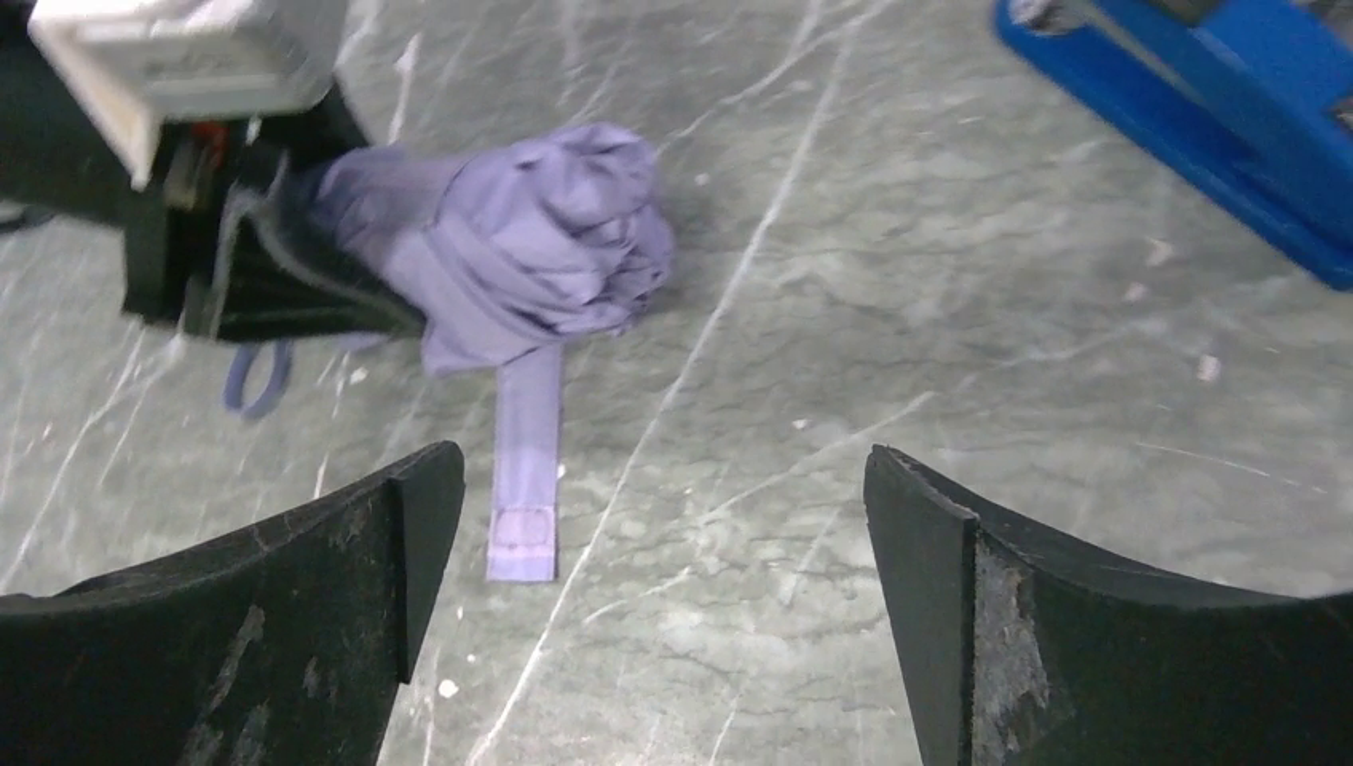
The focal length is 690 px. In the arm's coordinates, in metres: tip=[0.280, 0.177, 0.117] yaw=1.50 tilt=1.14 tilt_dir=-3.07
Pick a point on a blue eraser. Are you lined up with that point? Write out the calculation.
Blue eraser: pixel (1229, 128)
Going straight down, the gripper lands at: (763, 501)
Error right in the picture ≈ 0.149 m
Error up in the picture ≈ 0.103 m
Picture right, in the arm's axes = (cos(yaw), sin(yaw)) = (cos(1.50), sin(1.50)) = (0.071, 0.997)
Picture up, in the arm's axes = (-sin(yaw), cos(yaw)) = (-0.997, 0.071)
Move = error right × picture right + error up × picture up = 0.149 × (0.071, 0.997) + 0.103 × (-0.997, 0.071) = (-0.092, 0.156) m
Goal = tip + move = (0.280, 0.177) + (-0.092, 0.156) = (0.188, 0.333) m
Length of the move = √((-0.092)² + 0.156²) = 0.181 m
Lined up (within 0.02 m)? 0.181 ≥ 0.02, so no
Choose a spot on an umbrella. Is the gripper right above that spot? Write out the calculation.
Umbrella: pixel (509, 246)
Going straight down, the gripper lands at: (763, 501)
Error right in the picture ≈ -0.066 m
Error up in the picture ≈ 0.077 m
Picture right, in the arm's axes = (cos(yaw), sin(yaw)) = (cos(1.50), sin(1.50)) = (0.071, 0.997)
Picture up, in the arm's axes = (-sin(yaw), cos(yaw)) = (-0.997, 0.071)
Move = error right × picture right + error up × picture up = -0.066 × (0.071, 0.997) + 0.077 × (-0.997, 0.071) = (-0.081, -0.060) m
Goal = tip + move = (0.280, 0.177) + (-0.081, -0.060) = (0.199, 0.117) m
Length of the move = √((-0.081)² + (-0.060)²) = 0.101 m
Lined up (within 0.02 m)? 0.101 ≥ 0.02, so no
